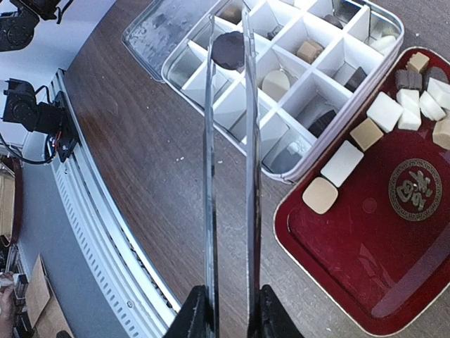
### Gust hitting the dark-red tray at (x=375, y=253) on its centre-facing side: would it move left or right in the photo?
right

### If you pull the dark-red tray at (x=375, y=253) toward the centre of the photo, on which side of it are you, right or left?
left

